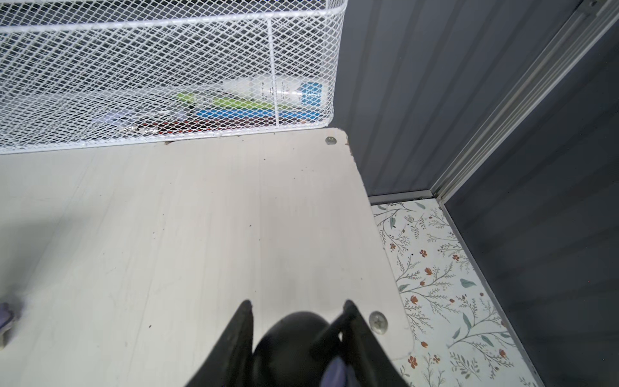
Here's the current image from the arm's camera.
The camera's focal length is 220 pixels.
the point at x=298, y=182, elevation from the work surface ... 0 cm.
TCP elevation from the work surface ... 6 cm.
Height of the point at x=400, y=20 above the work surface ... 5 cm.
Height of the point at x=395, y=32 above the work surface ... 3 cm.
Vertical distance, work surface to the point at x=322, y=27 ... 9 cm.
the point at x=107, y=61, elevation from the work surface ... 8 cm.
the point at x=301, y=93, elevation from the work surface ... 2 cm.
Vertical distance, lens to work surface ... 16 cm.
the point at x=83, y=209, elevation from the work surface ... 0 cm.
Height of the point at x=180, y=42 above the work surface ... 9 cm.
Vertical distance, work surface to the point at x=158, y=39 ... 9 cm.
